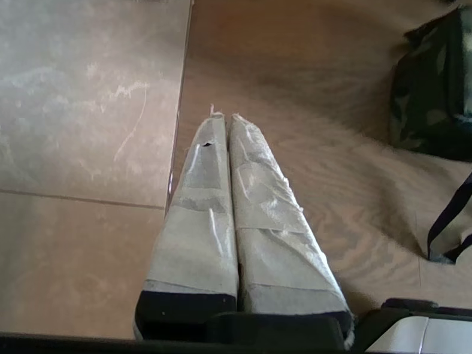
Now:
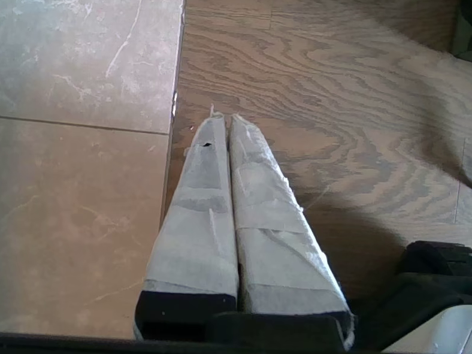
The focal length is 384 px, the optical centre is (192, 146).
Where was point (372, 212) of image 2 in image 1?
[347, 278]
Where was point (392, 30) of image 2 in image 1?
[342, 126]
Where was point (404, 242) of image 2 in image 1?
[378, 304]
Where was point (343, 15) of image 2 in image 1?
[303, 115]
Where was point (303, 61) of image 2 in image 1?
[275, 149]
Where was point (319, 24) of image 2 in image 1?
[285, 121]
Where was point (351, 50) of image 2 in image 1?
[313, 141]
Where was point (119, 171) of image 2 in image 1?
[121, 240]
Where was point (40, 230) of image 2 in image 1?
[44, 296]
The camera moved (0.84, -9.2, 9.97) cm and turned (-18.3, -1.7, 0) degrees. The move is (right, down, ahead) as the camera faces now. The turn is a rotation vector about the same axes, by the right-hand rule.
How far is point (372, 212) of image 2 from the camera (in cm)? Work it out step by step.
Same point in image 1: (347, 278)
Lens distortion: small
Without the rotation = (347, 278) rotated by (18.3, 1.7, 0) degrees = (352, 151)
Disparity in y = 151 - 212 = -61 px
Pixels from centre = 151 - 146 = 5 px
Depth = (focal length × move down - pixels from centre × move ahead) / disparity = (384 × (-9.2) - 5 × 9.97) / (-61) = (-3532.8 - 49.85) / (-61) = -3582.65 / (-61) = 58.7 cm
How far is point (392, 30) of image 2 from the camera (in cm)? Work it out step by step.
Same point in image 1: (342, 126)
Lens distortion: small
Without the rotation = (342, 126) rotated by (18.3, 1.7, 0) degrees = (367, -5)
Disparity in y = -5 - 30 = -35 px
Pixels from centre = -5 - 146 = -151 px
Depth = (focal length × move down - pixels from centre × move ahead) / disparity = (384 × (-9.2) - (-151) × 9.97) / (-35) = (-3532.8 - (-1505.47)) / (-35) = -2027.33 / (-35) = 57.9 cm
